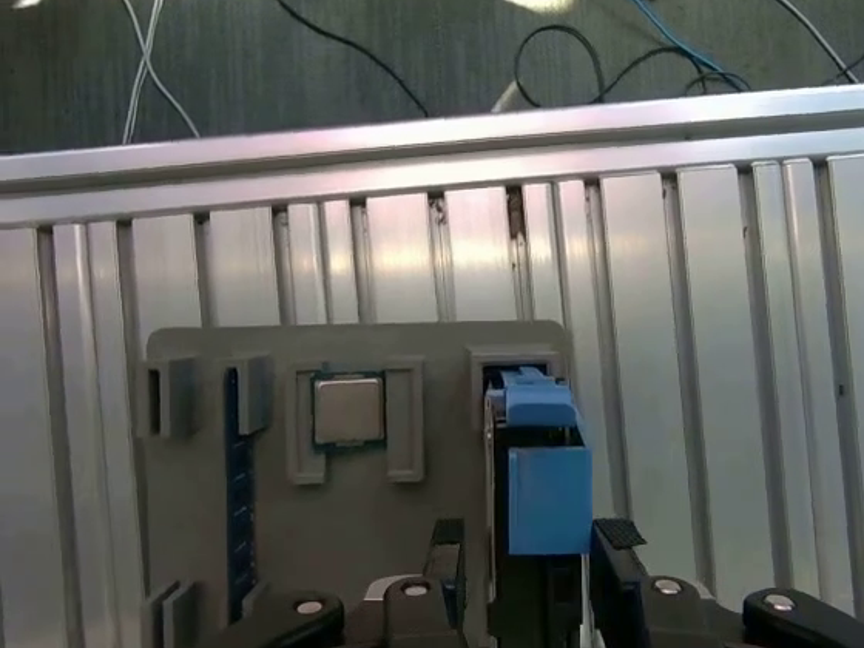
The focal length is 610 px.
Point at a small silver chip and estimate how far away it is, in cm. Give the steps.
Location: (347, 405)
Edge pixels: (313, 411), (381, 408)
Apparent size = sqrt((381 - 313)^2 + (411 - 408)^2) = 68 px
Actual size: about 3.2 cm
Distance = focal length * actual size / apparent size = 610 * 3.2 / 68 = 28.7 cm
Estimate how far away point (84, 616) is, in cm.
30.4
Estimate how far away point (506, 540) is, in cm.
15.2
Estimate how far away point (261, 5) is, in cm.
115.9
